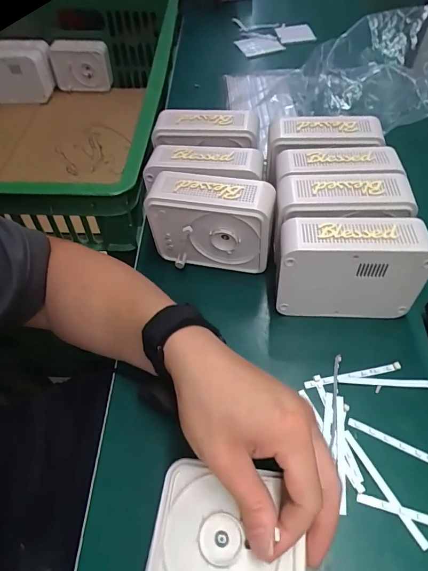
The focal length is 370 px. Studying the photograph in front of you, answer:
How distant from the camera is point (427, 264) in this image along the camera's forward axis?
1.004ft

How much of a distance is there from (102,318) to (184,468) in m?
0.146

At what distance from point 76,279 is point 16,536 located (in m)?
0.286

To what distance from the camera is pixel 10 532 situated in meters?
0.396

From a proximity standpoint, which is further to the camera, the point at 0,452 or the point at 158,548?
the point at 0,452

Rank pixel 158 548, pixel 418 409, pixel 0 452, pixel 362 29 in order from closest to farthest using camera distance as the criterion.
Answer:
pixel 158 548 < pixel 418 409 < pixel 0 452 < pixel 362 29

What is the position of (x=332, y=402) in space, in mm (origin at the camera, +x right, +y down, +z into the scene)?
(104, 102, 325)

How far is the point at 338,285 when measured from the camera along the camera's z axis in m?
0.340

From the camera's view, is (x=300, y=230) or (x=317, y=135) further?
(x=317, y=135)

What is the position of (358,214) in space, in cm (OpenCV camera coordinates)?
(12.8, -6.3, 33.0)

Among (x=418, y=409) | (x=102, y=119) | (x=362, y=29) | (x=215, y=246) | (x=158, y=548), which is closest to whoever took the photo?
(x=158, y=548)

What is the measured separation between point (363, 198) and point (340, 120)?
0.122 m

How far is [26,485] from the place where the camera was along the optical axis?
425mm

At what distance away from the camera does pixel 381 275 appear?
32.4 cm

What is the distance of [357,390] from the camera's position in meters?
0.332

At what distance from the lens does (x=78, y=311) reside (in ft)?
1.143

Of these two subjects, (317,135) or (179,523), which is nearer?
(179,523)

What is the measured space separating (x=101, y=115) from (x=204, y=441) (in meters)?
0.835

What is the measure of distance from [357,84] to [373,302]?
290 mm

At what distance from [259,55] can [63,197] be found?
0.569 m

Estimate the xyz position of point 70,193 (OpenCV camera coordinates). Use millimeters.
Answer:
(-151, -96, 390)

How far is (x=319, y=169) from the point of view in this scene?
365mm

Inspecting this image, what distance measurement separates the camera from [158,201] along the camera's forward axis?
357mm
